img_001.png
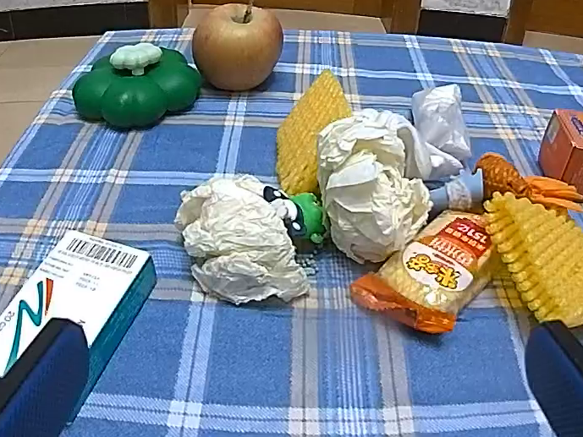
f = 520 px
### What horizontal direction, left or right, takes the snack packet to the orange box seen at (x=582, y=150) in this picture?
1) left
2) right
2)

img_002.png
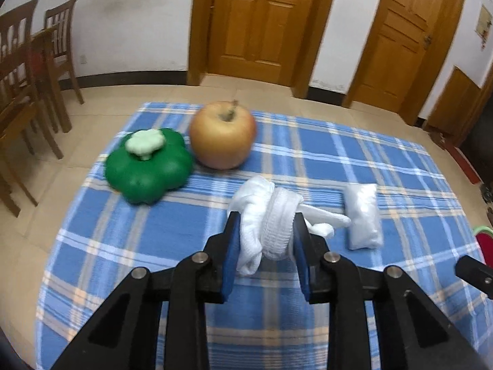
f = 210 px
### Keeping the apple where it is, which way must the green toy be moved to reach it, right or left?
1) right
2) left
1)

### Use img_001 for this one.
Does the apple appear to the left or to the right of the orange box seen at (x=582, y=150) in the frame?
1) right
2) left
2)

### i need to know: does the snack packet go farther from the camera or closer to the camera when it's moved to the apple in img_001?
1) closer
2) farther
2)

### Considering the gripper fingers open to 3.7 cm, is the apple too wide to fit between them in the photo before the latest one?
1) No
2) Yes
2)

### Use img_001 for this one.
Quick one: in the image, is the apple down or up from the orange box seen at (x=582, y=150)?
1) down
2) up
2)

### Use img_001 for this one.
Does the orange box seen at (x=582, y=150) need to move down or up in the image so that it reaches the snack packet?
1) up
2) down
2)

